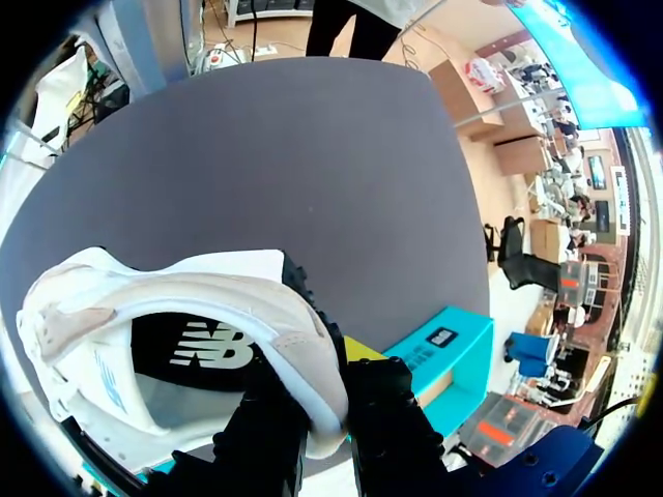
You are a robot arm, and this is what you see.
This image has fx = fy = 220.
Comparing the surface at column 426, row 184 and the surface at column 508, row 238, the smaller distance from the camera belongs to the surface at column 426, row 184.
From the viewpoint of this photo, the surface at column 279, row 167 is 323mm away.
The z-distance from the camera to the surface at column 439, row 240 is 460mm.
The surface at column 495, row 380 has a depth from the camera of 2298mm.
